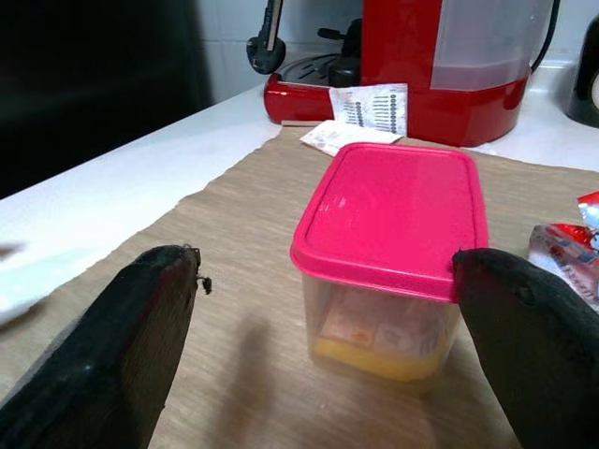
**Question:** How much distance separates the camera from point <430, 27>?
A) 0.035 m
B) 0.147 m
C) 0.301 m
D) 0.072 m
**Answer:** C) 0.301 m

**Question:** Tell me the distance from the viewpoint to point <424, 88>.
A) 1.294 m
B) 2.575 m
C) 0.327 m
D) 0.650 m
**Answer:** C) 0.327 m

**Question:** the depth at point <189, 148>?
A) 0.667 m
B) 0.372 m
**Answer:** B) 0.372 m

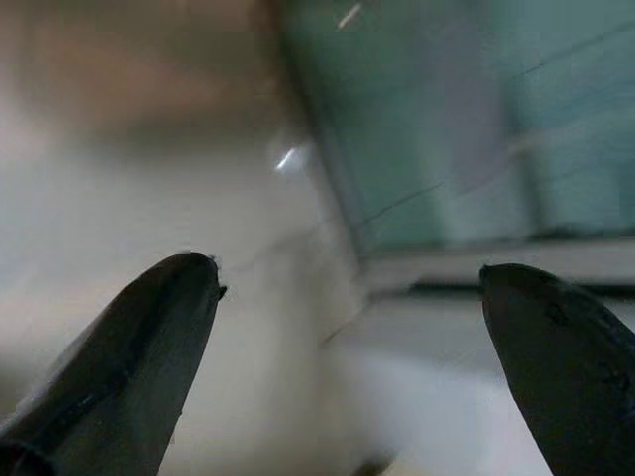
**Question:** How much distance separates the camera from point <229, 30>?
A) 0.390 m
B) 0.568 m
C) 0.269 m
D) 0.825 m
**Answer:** D) 0.825 m

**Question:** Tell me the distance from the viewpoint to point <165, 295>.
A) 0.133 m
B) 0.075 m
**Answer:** B) 0.075 m

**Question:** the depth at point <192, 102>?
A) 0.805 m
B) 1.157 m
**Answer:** A) 0.805 m

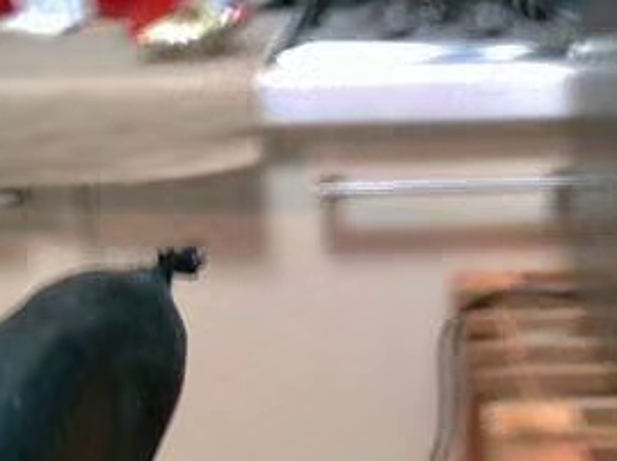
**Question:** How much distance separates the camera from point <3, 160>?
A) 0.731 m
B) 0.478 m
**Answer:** A) 0.731 m

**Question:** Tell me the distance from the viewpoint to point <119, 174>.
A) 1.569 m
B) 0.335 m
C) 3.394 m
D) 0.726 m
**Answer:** D) 0.726 m

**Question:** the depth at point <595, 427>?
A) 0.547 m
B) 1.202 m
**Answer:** A) 0.547 m

